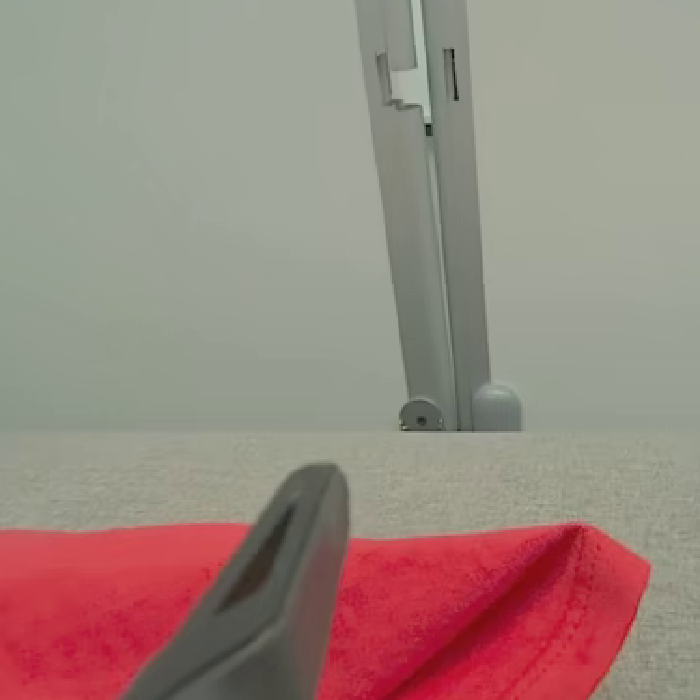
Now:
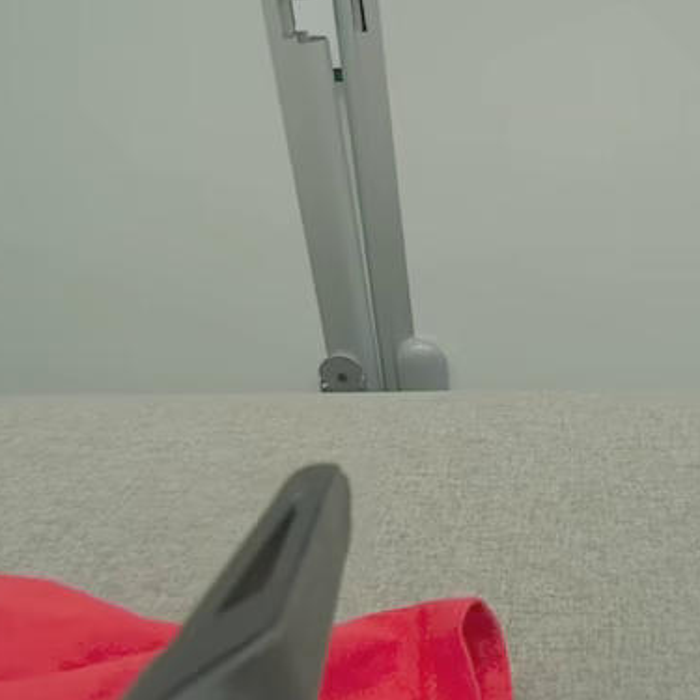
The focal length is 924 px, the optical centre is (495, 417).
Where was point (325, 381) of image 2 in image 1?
[406, 423]
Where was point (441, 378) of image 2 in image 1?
[514, 420]
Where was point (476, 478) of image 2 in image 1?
[590, 509]
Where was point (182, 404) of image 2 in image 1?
[306, 439]
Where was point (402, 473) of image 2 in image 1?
[520, 503]
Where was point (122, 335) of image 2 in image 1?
[215, 377]
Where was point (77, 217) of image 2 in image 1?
[180, 267]
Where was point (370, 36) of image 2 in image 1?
[461, 104]
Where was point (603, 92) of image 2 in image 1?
[678, 155]
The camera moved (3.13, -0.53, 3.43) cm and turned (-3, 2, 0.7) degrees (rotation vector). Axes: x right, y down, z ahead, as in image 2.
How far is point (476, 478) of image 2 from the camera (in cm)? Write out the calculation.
In image 1: (590, 509)
Lens distortion: small
With the camera's turn undone = (590, 509) rotated by (3, -2, -0.7) degrees = (558, 459)
Parallax in x = 558 - 476 = 82 px
Pixels from centre = 558 - 495 = 63 px
Depth = (focal length × move right - pixels from centre × move ahead) / parallax = (924 × 3.13 - 63 × 3.43) / 82 = (2892.12 - 216.09) / 82 = 2676.03 / 82 = 32.6 cm
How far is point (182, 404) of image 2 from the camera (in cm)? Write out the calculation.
In image 1: (306, 439)
Lens distortion: small
With the camera's turn undone = (306, 439) rotated by (3, -2, -0.7) degrees = (272, 393)
Parallax in x = 272 - 182 = 90 px
Pixels from centre = 272 - 495 = -223 px
Depth = (focal length × move right - pixels from centre × move ahead) / parallax = (924 × 3.13 - (-223) × 3.43) / 90 = (2892.12 - (-764.89)) / 90 = 3657.01 / 90 = 40.6 cm
